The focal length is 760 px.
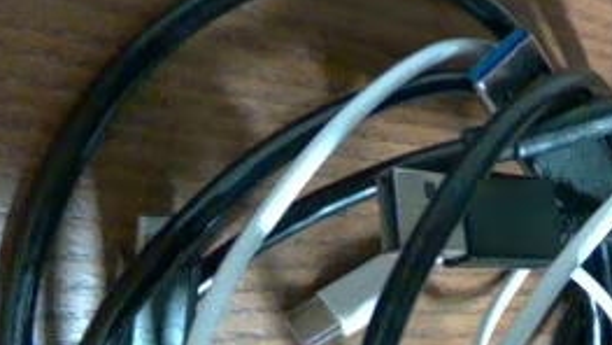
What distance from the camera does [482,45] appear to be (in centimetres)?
13.0

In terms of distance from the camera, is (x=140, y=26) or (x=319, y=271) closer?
(x=140, y=26)

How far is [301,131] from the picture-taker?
117mm

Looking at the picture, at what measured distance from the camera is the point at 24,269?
11.3 cm

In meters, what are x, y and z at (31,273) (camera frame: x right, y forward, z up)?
(-0.036, 0.113, -0.014)

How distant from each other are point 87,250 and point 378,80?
0.161 ft

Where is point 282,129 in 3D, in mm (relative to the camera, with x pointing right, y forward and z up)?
(-3, 117, 6)

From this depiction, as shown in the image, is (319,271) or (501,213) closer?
(501,213)

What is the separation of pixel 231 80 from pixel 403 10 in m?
0.03

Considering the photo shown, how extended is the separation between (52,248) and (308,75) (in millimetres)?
45

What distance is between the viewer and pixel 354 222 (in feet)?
0.45

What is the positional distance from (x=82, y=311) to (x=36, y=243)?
0.01 m

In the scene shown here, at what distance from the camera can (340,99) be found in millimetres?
121

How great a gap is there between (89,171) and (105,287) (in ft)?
0.06

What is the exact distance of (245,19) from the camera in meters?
0.12

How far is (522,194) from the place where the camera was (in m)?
0.12

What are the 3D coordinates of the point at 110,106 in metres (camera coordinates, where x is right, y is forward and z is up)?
(-0.025, 0.111, 0.009)

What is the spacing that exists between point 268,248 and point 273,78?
0.03m

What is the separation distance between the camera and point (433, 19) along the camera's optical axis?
132 millimetres

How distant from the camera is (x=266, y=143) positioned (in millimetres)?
116
